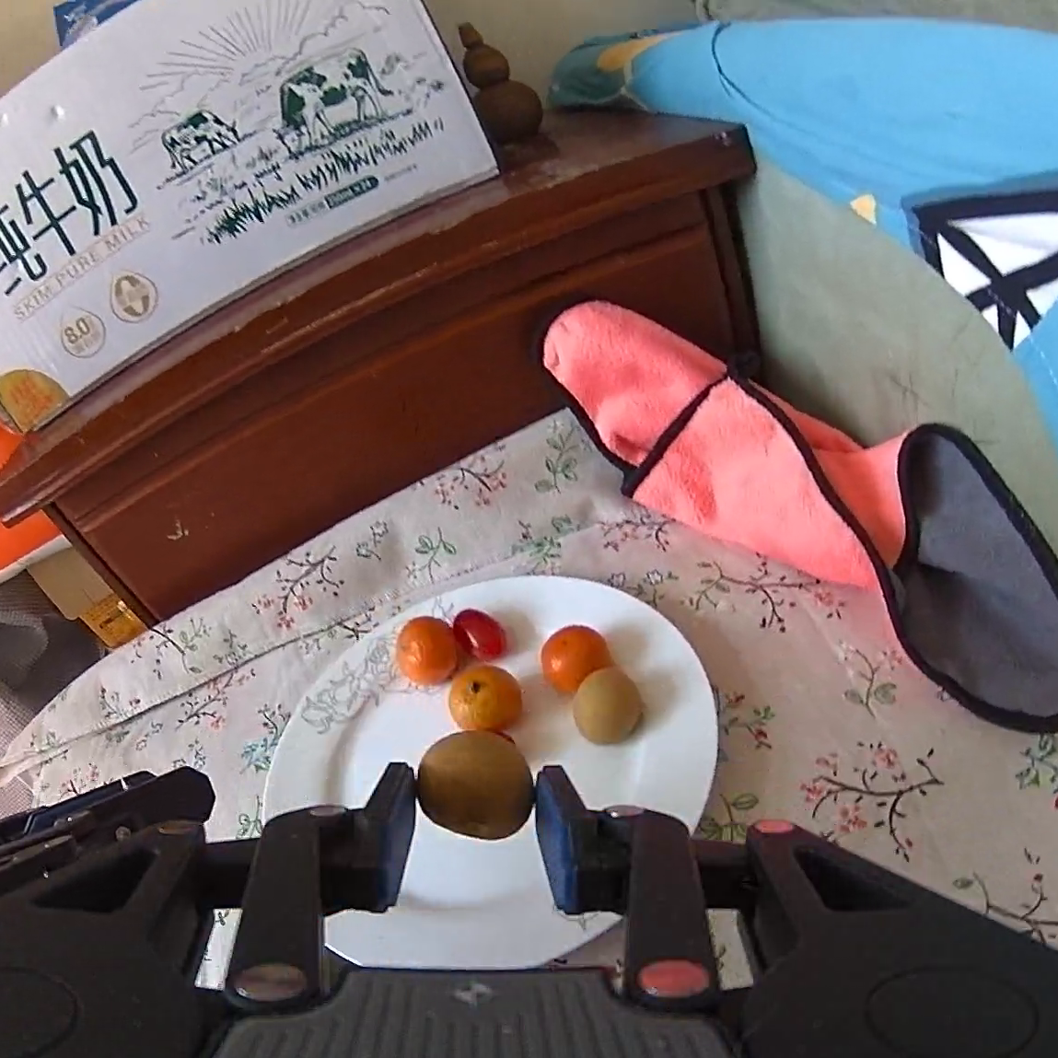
Q1. Who's farther from the camera here, the blue cushion at (940,138) or the tomato at (481,634)? Return JSON.
A1. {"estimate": "tomato"}

Q2. What would you say the width of the small tan fruit at (608,704) is (cm)? A rough figure will do. Return JSON.
A2. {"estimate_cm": 3}

Q3. Work out whether the rounder brown fruit at (476,796) or the pink mitt at (710,460) is the more distant one. Return JSON.
A3. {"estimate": "pink mitt"}

